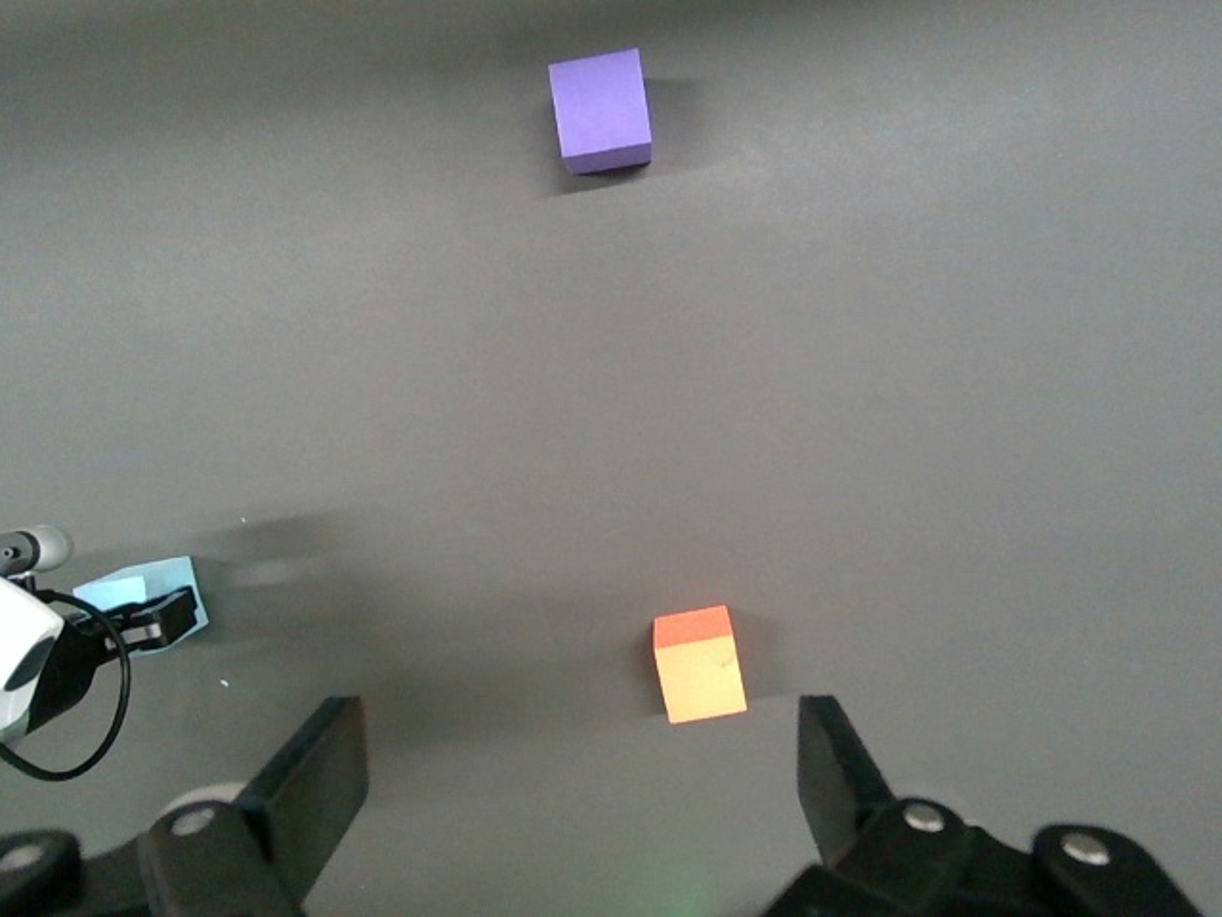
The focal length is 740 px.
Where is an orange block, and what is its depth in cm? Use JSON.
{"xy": [699, 665], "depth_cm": 57.7}
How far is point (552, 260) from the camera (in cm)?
56.8
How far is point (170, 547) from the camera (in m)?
0.630
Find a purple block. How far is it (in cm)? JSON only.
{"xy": [600, 109], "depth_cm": 50.4}
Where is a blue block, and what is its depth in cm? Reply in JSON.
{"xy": [149, 593], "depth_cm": 59.1}
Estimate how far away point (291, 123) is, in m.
0.558
